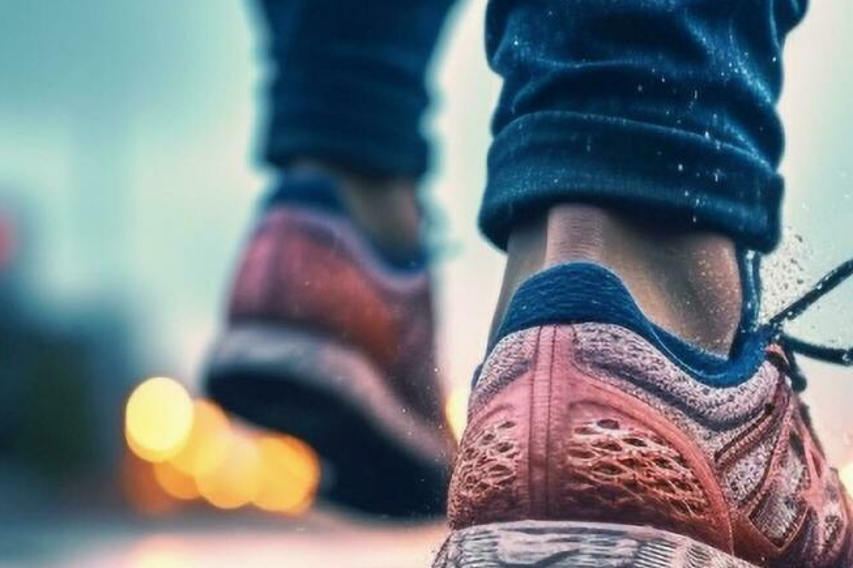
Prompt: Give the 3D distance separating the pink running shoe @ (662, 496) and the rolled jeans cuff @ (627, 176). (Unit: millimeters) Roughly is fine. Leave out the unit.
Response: 116

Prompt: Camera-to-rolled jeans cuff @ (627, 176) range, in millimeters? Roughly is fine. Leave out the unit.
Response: 771

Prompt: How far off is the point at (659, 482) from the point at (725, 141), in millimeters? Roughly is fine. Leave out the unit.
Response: 134

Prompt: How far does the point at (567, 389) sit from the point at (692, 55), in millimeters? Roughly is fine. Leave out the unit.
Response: 132

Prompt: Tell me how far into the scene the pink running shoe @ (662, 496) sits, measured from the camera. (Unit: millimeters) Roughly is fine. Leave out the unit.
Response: 735

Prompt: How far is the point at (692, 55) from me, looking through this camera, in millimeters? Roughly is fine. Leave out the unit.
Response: 784

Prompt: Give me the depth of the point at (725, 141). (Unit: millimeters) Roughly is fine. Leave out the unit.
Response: 792

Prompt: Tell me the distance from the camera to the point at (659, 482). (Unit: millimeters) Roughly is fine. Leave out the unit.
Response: 735

